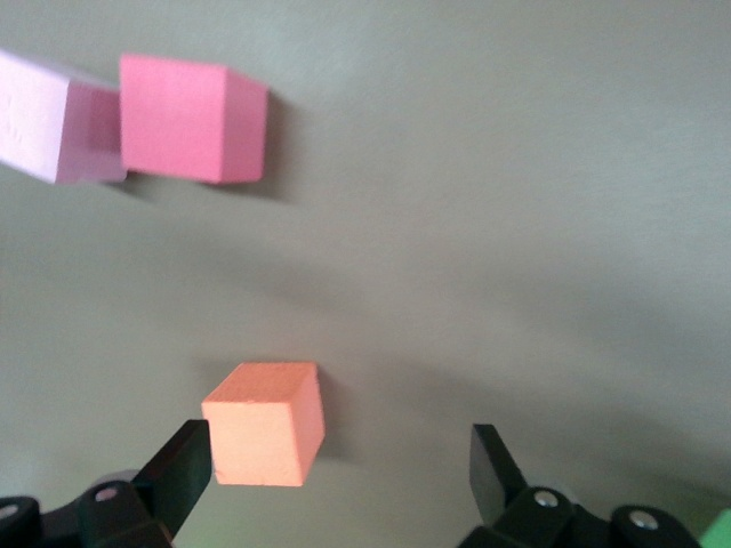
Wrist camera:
which farther the point at (449, 168) or the point at (319, 532) = the point at (319, 532)
which farther the point at (430, 148) or the point at (388, 414) = the point at (388, 414)
which farther the point at (636, 309) or the point at (103, 347) = the point at (103, 347)
the point at (531, 466) depth (from camera) = 0.319 m
